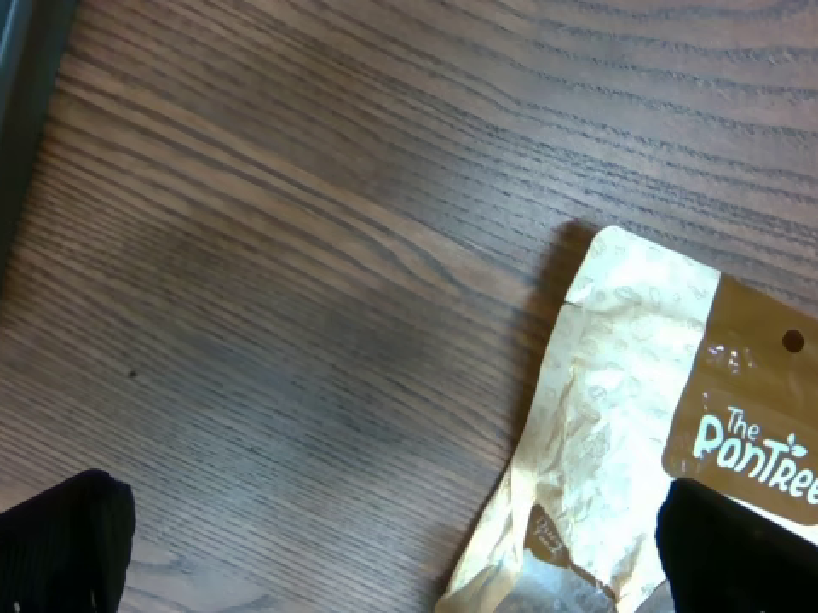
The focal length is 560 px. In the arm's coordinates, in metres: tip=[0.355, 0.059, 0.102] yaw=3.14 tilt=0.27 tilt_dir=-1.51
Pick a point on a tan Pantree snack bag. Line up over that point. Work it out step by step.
Tan Pantree snack bag: at (702, 385)
Where the gripper would land: (391, 343)
Offset right in the image ≈ 0.098 m
Offset up in the image ≈ -0.004 m
Image right, in the arm's axes = (cos(yaw), sin(yaw)) = (cos(3.14), sin(3.14)) = (-1.000, 0.002)
Image up, in the arm's axes = (-sin(yaw), cos(yaw)) = (-0.002, -1.000)
Move = offset right * image right + offset up * image up = 0.098 * (-1.000, 0.002) + (-0.004) * (-0.002, -1.000) = (-0.098, 0.004) m
Goal = tip + move = (0.355, 0.059) + (-0.098, 0.004) = (0.257, 0.063) m
Length of the move = sqrt((-0.098)^2 + 0.004^2) = 0.098 m
Lined up already (within 0.02 m)? 0.098 >= 0.02, so no
